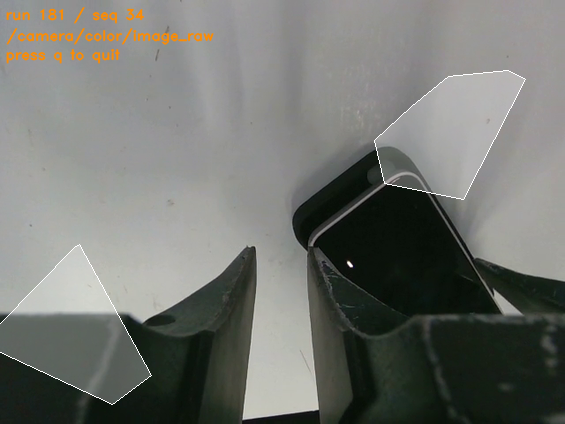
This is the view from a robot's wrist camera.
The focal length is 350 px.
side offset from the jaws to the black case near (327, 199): 2.5 cm to the right
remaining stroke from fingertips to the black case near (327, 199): 4.5 cm
